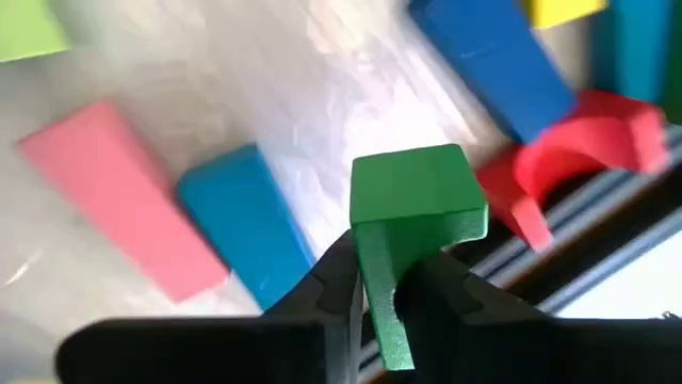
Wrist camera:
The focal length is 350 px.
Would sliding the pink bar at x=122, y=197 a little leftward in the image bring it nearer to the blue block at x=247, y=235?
no
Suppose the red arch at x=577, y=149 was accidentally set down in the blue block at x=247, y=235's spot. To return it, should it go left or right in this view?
right
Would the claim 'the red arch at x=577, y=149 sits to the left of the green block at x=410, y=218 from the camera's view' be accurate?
no
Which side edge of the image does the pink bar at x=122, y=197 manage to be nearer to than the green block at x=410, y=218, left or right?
left
